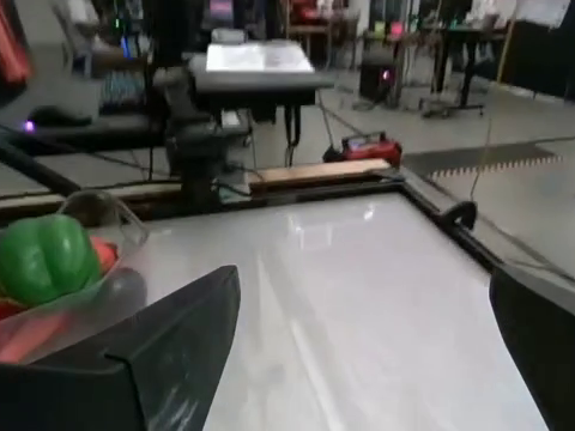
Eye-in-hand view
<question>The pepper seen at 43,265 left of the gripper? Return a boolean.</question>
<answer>true</answer>
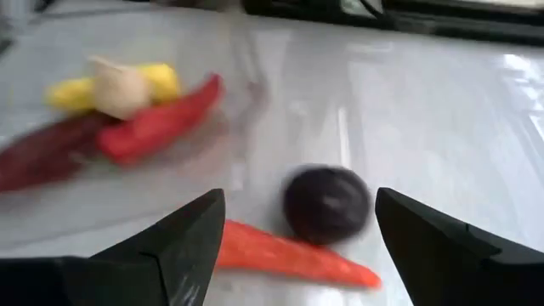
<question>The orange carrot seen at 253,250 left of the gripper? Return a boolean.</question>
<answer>true</answer>
